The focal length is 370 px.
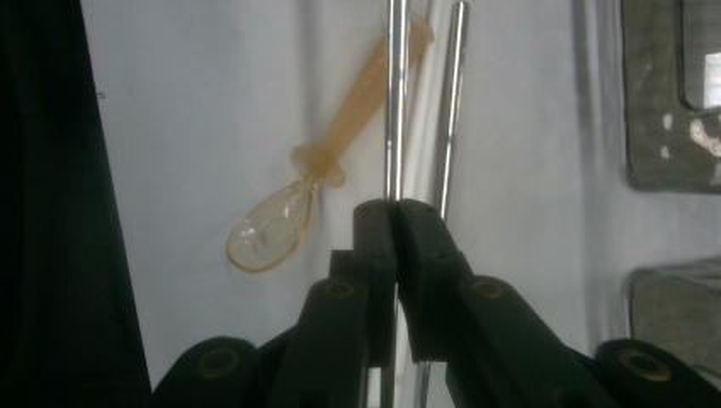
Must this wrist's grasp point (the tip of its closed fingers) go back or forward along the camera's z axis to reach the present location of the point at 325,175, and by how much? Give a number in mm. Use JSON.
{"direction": "forward", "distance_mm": 46}

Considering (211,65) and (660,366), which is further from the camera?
(211,65)

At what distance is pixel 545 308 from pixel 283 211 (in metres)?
0.14

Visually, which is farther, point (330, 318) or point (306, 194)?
point (306, 194)

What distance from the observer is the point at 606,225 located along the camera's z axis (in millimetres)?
189

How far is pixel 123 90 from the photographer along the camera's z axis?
0.16 metres

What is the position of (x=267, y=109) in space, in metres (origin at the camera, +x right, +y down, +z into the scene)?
(-0.041, -0.042, 0.165)

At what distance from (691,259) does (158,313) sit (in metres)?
0.27

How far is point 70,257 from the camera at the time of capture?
0.18 metres

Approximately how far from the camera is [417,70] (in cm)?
17.2

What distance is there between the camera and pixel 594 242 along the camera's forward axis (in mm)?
189

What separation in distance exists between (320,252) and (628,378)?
13.4 centimetres

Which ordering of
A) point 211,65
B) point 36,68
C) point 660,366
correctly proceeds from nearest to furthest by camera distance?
point 660,366
point 211,65
point 36,68

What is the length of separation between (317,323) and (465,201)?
13.4cm

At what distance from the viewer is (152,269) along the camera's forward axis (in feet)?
0.54

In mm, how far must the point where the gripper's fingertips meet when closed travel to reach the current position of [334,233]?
64

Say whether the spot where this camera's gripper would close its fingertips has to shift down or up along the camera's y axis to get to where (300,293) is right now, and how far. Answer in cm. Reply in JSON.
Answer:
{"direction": "down", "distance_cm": 3.5}

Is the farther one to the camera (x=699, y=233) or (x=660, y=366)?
(x=699, y=233)

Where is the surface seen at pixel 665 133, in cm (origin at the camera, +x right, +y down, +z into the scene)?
(13.5, -3.1, 16.2)

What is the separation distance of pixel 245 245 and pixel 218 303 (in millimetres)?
30

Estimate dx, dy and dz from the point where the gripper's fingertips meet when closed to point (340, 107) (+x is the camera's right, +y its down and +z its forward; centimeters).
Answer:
(-1.7, -4.8, 4.9)

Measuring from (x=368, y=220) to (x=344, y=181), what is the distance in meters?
0.07

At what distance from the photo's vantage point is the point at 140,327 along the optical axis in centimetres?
16.6

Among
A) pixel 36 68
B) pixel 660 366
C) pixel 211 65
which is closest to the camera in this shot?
pixel 660 366

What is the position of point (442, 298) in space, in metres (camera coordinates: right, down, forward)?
(0.017, 0.019, 0.074)

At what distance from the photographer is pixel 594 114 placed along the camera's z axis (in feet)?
0.60

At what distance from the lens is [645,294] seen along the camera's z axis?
180 millimetres
